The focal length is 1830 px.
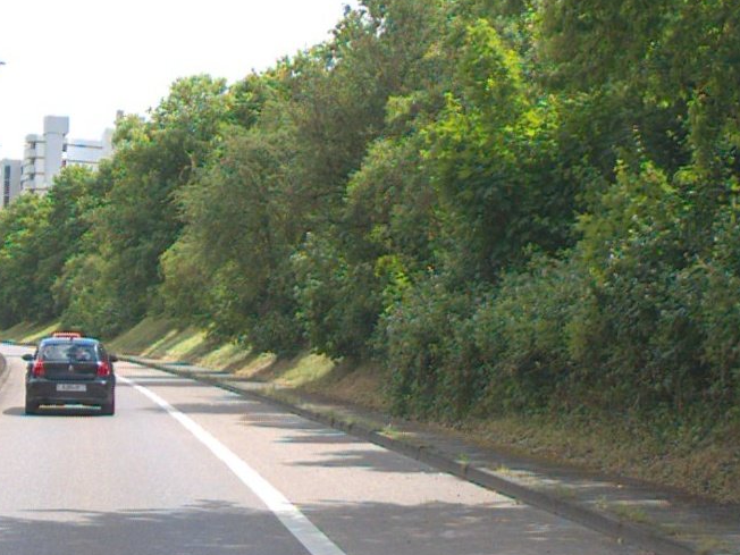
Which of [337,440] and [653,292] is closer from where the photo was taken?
[653,292]

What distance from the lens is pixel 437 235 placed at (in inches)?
1428

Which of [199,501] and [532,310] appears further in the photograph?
[532,310]

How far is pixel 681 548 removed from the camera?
43.3ft

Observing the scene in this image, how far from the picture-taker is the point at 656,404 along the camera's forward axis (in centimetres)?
2091

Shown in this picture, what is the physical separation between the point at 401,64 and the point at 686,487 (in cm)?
2335

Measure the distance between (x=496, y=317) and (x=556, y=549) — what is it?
13846 mm

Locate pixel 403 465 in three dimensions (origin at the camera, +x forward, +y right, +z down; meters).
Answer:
(22.17, 0.40, 2.16)

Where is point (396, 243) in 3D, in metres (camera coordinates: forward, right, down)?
(41.70, 0.58, -0.73)

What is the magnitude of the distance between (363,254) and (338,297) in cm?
262

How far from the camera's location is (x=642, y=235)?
21.3 metres

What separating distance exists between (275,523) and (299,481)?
4.54 metres

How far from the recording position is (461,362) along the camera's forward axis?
2852 cm

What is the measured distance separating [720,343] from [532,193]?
40.6 ft

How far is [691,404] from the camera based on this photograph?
20.0m

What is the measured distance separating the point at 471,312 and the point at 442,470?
334 inches

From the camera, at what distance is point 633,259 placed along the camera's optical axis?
20488 millimetres

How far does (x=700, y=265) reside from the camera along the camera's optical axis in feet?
64.2

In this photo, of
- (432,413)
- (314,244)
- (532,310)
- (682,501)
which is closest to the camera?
(682,501)

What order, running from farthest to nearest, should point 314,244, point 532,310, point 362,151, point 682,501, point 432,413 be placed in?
point 314,244 → point 362,151 → point 432,413 → point 532,310 → point 682,501

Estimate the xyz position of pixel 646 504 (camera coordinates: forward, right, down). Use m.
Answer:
(15.84, 2.33, 1.84)

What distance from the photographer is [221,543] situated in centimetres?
1381

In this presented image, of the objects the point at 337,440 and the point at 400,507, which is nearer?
the point at 400,507
